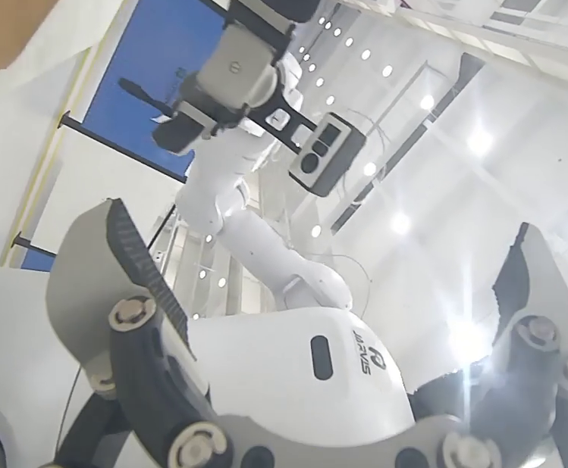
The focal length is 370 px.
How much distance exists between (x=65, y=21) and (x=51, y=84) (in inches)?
98.13

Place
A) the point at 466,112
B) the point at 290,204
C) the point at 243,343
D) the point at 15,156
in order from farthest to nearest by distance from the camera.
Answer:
the point at 290,204, the point at 466,112, the point at 15,156, the point at 243,343

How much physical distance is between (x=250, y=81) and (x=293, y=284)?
1.539ft

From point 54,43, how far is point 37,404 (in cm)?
41.3

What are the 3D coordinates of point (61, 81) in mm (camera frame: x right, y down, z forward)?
(-1543, -1058, 2615)

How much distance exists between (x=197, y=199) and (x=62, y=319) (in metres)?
0.517

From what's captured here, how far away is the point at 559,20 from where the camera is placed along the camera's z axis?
14.193ft

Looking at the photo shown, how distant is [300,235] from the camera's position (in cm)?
745.1

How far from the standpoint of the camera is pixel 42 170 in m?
3.396

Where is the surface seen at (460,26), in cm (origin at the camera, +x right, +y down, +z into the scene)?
(288.9, -344.6, 538.2)

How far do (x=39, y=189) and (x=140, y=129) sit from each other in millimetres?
1142

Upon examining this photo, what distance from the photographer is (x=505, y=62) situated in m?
5.152

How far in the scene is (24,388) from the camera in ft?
1.235

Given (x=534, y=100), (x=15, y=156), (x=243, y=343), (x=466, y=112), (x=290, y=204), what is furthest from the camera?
(x=290, y=204)

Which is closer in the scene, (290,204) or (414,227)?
(414,227)

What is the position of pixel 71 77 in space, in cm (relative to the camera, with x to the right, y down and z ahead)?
(-157.3, -116.0, 279.2)

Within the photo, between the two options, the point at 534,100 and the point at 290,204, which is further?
the point at 290,204

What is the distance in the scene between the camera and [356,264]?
20.224ft

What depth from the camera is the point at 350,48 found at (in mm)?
7879

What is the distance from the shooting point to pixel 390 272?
567.6 centimetres

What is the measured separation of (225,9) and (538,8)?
492.6 centimetres

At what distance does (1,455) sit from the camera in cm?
39.4

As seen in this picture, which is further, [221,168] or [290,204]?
[290,204]
